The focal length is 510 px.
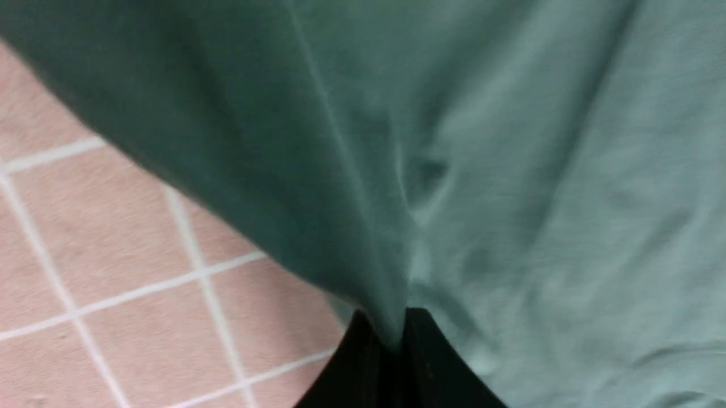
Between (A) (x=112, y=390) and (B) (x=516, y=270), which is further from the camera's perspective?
(A) (x=112, y=390)

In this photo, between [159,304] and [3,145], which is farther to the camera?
[159,304]

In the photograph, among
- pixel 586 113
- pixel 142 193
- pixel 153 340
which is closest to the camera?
pixel 586 113

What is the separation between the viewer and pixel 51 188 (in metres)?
0.150

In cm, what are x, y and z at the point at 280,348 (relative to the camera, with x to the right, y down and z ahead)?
(-3.5, 5.0, 19.2)

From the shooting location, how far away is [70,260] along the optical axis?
160 mm

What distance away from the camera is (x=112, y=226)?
0.159 meters

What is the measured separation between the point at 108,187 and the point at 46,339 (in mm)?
59

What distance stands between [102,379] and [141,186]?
75 millimetres

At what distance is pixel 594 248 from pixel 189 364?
14.2cm

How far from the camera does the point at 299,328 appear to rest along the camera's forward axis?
190mm

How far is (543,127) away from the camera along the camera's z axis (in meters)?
0.135

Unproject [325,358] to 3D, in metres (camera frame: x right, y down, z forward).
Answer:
(-0.019, 0.056, 0.199)

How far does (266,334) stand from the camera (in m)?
0.188

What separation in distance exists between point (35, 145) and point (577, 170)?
150 mm

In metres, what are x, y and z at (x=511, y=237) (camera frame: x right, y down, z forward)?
(0.039, 0.007, 0.146)

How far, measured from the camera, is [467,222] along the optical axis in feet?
0.465

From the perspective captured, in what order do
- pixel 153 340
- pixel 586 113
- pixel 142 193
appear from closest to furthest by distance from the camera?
pixel 586 113 → pixel 142 193 → pixel 153 340

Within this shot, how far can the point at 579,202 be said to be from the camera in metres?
0.145

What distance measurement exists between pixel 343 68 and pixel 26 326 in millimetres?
135

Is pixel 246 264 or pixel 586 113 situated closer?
pixel 586 113

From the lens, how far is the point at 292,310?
186mm

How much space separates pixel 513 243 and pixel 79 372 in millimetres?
151
